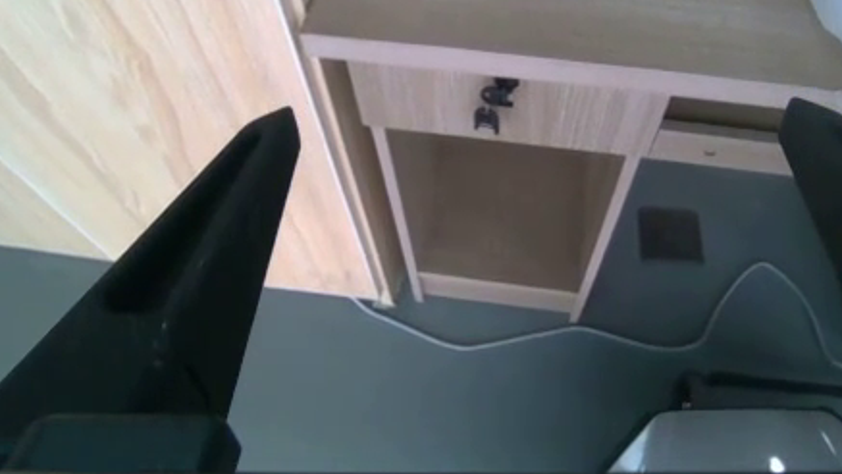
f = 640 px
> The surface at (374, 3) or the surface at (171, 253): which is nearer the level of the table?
the surface at (374, 3)
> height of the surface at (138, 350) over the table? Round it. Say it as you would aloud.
thirty centimetres
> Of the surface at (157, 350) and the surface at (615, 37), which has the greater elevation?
the surface at (157, 350)
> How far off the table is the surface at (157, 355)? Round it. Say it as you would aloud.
thirty centimetres
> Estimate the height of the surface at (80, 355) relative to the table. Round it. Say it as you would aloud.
thirty centimetres
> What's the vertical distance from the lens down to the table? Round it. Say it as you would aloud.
thirty-eight centimetres
